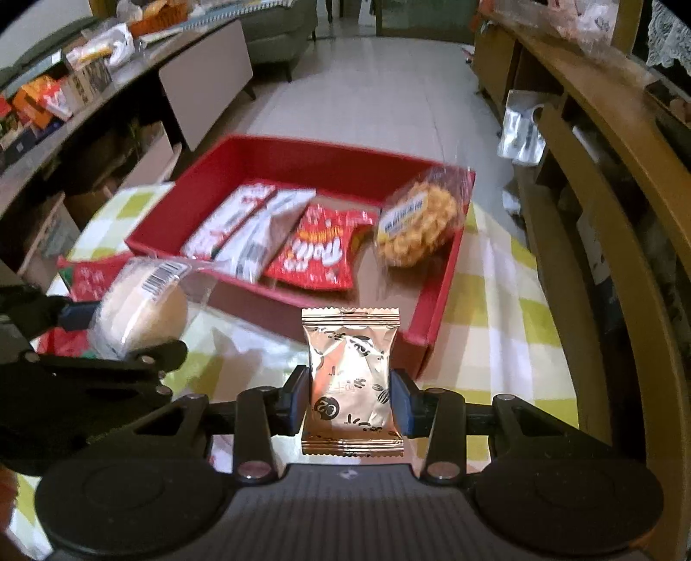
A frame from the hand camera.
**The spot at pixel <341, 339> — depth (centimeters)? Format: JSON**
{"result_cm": 14.7}

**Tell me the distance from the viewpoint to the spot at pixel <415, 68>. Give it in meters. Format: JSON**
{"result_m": 1.227}

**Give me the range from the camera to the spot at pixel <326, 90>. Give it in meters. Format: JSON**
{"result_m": 1.090}

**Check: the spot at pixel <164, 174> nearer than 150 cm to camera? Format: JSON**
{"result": true}

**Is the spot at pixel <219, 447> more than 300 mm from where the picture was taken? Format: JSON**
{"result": false}

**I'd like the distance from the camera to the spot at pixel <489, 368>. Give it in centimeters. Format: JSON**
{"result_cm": 23.5}

